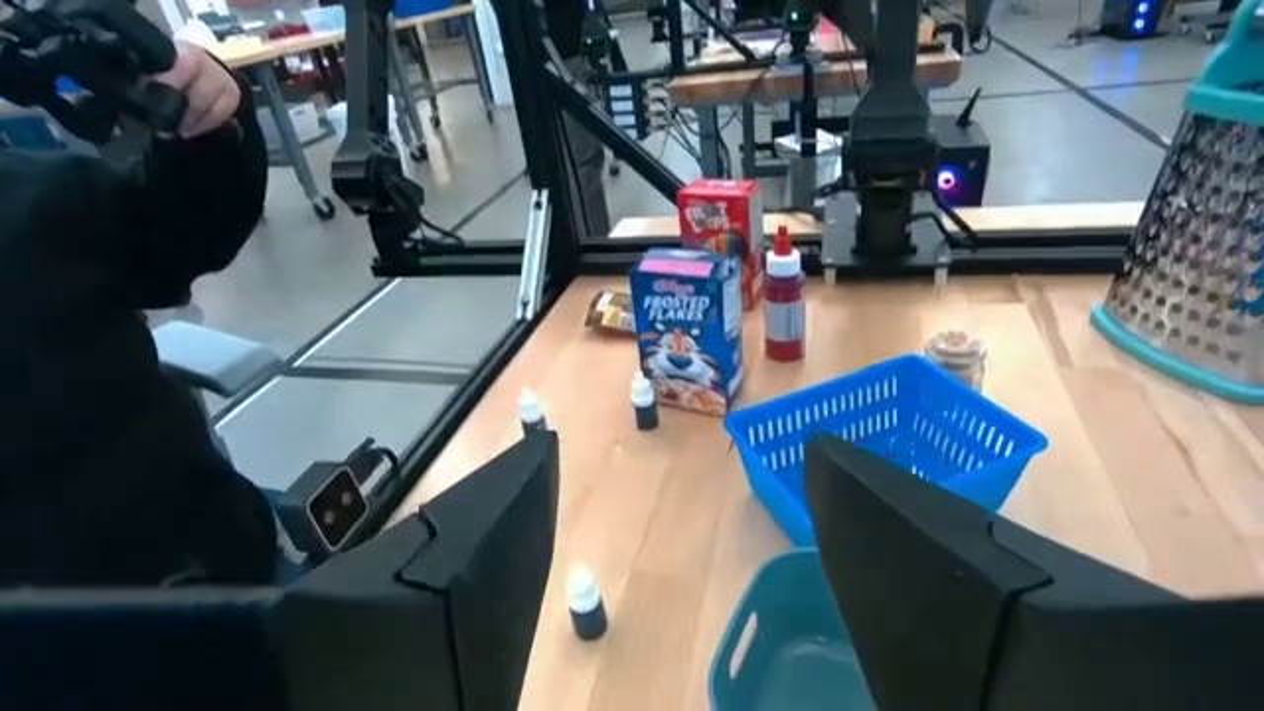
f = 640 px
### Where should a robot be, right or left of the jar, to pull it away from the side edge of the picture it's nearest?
Left

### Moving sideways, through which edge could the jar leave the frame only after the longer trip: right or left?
Left

